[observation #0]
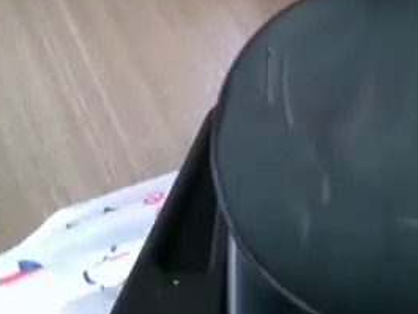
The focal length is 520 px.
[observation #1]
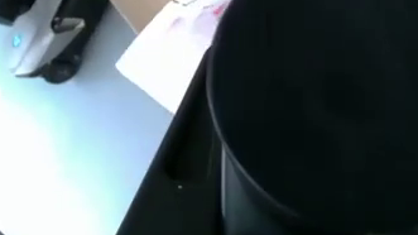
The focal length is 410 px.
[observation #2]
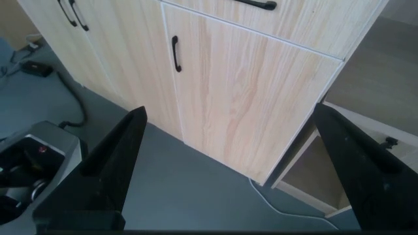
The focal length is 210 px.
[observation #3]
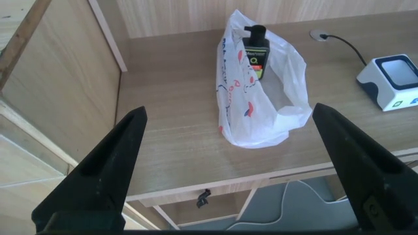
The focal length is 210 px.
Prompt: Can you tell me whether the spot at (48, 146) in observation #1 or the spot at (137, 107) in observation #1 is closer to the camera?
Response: spot at (137, 107) in observation #1

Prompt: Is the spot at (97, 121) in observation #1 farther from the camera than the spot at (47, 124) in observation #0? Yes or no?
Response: yes

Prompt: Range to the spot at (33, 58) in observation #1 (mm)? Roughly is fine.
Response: 1699

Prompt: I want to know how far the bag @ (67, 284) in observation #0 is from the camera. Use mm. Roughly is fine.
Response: 222

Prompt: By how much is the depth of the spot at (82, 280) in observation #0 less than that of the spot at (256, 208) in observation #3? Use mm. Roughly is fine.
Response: 843

